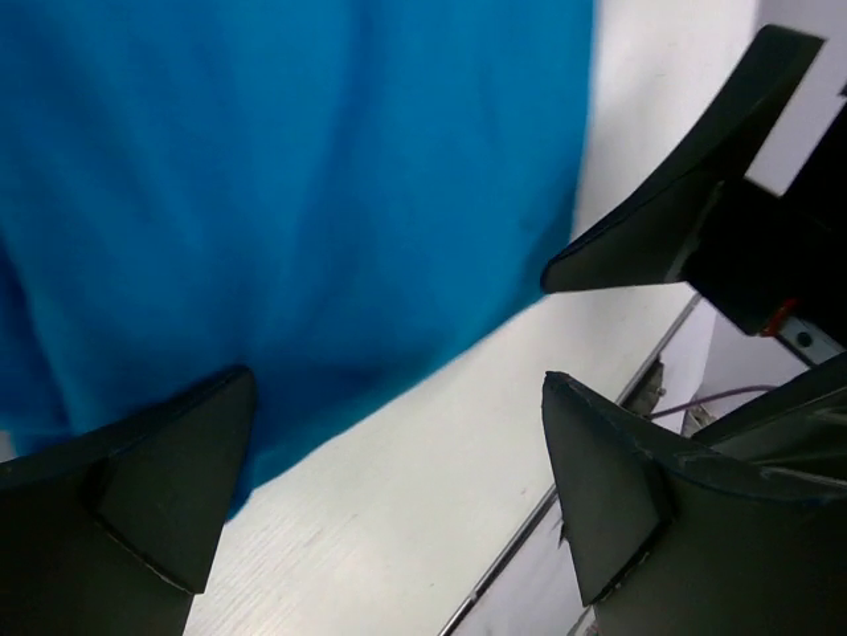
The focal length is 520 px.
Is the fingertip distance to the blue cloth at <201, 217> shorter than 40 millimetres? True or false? false
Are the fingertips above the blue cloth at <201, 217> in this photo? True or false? false
